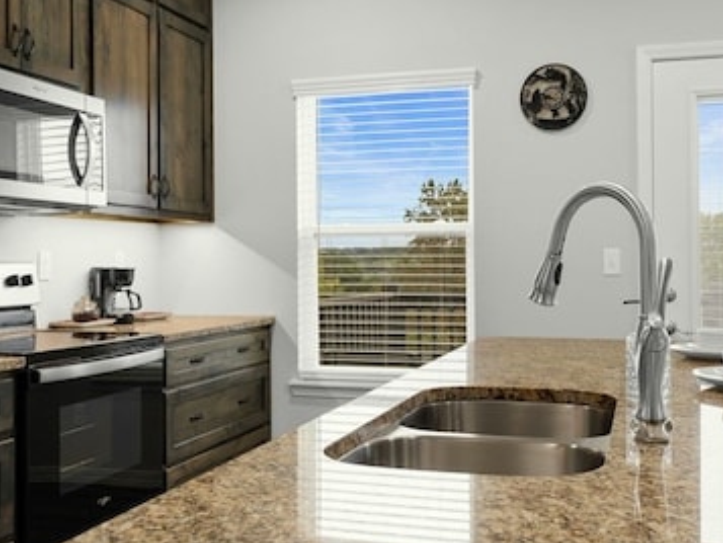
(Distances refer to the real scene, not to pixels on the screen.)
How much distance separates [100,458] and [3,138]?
1.09 meters

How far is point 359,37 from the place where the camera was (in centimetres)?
409

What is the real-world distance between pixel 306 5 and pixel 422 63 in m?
0.65

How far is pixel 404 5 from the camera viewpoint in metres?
4.01

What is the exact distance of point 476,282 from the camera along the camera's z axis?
3.94 m

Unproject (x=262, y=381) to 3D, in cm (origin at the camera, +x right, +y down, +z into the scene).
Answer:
(-47, 52, 423)

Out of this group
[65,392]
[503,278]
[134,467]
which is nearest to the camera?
[65,392]

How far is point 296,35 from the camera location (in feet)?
13.8

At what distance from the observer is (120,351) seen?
10.0 ft

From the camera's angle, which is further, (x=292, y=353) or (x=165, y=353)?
(x=292, y=353)

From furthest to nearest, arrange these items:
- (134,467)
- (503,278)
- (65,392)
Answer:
1. (503,278)
2. (134,467)
3. (65,392)

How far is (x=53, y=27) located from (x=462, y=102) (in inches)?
68.8

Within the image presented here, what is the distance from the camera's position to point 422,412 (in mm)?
1725

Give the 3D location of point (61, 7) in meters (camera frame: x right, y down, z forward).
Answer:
(-1.10, -0.97, 3.25)

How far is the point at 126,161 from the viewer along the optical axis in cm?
369

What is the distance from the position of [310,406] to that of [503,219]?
128 centimetres

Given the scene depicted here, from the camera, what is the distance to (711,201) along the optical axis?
3.59 metres

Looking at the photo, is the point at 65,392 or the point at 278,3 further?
the point at 278,3

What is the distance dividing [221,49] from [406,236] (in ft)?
4.29

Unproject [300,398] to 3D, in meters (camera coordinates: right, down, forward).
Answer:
(-0.29, 0.60, 4.23)

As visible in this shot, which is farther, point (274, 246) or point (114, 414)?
point (274, 246)

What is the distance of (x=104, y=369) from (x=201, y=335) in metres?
0.71

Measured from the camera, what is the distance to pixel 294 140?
421 centimetres
